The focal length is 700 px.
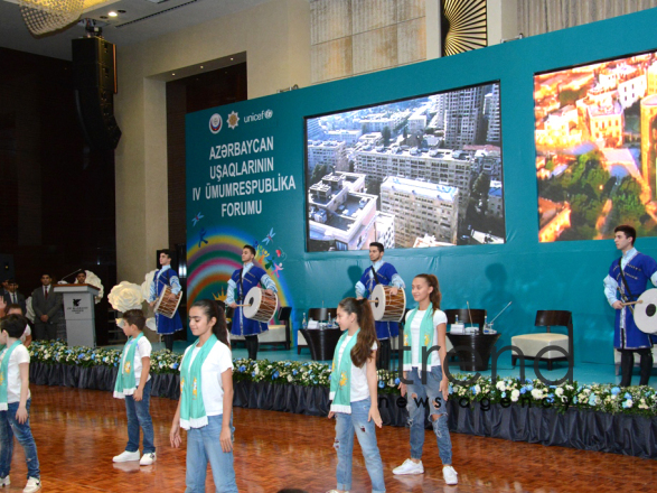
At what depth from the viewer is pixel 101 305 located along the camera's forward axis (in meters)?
16.3

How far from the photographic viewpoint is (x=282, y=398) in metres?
7.87

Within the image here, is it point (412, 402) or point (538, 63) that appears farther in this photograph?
point (538, 63)

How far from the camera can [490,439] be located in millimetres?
6216

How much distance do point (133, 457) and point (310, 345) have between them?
164 inches

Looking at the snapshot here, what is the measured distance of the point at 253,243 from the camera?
40.6 feet

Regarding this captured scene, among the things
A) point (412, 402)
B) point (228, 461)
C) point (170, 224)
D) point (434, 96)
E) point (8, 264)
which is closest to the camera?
point (228, 461)

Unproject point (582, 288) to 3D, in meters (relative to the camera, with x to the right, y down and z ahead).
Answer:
(3.09, 0.51, 8.54)

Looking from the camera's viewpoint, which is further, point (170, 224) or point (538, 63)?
point (170, 224)

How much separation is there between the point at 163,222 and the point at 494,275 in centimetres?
893

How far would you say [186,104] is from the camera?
1610cm

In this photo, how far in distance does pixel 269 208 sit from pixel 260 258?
0.88 meters

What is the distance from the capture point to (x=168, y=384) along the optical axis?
29.5ft

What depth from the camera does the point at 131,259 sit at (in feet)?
52.1

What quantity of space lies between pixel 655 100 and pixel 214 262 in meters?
7.99

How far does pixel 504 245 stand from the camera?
30.2 ft

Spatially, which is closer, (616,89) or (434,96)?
(616,89)

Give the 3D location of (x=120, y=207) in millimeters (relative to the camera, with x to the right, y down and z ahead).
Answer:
(-4853, -900, 16255)

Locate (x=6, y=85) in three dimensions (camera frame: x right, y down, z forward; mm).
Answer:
(-7103, -3539, 15344)

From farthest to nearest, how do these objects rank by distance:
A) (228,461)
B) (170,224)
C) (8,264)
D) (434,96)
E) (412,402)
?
1. (170,224)
2. (8,264)
3. (434,96)
4. (412,402)
5. (228,461)

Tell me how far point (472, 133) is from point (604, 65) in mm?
1832

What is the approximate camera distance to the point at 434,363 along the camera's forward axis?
4.89m

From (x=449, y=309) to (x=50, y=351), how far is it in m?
6.14
